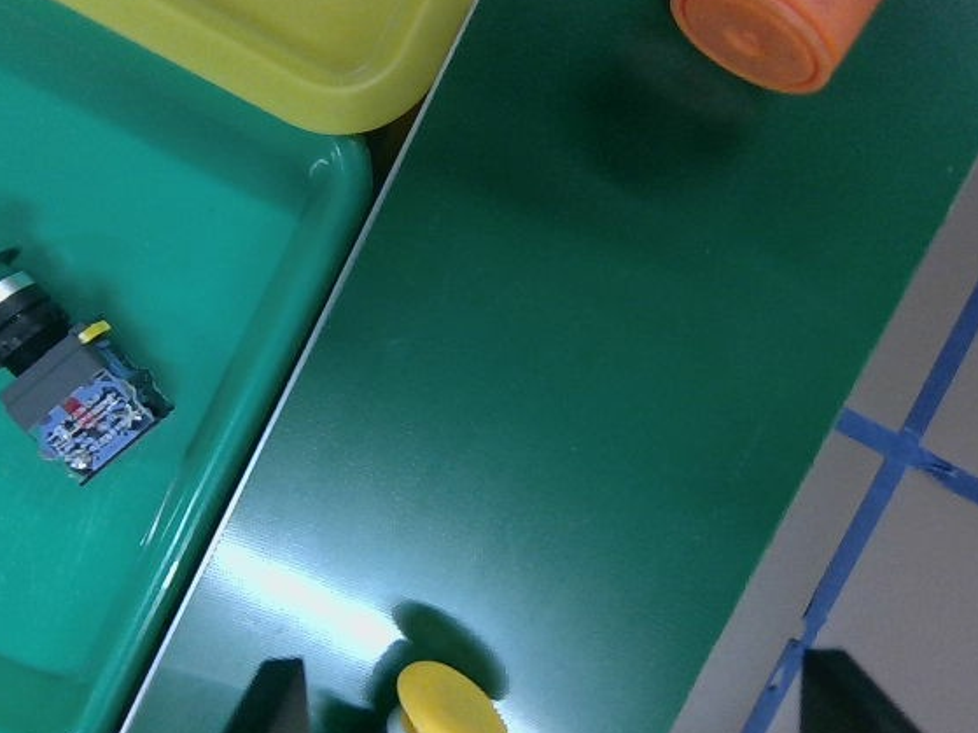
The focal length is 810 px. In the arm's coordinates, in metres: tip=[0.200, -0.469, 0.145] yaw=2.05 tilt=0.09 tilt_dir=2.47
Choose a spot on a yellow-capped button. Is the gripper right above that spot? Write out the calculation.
Yellow-capped button: pixel (459, 728)
Going straight down, the gripper lands at: (508, 556)
Gap right in the image ≈ -0.016 m
Gap up in the image ≈ -0.044 m
Image right, in the arm's axes = (cos(yaw), sin(yaw)) = (cos(2.05), sin(2.05)) = (-0.461, 0.887)
Image up, in the arm's axes = (-sin(yaw), cos(yaw)) = (-0.887, -0.461)
Move = gap right * image right + gap up * image up = -0.016 * (-0.461, 0.887) + (-0.044) * (-0.887, -0.461) = (0.046, 0.006) m
New position = tip + move = (0.200, -0.469) + (0.046, 0.006) = (0.246, -0.463) m
Distance to move = sqrt(0.046^2 + 0.006^2) = 0.046 m
Lined up (within 0.02 m)? 0.046 >= 0.02, so no
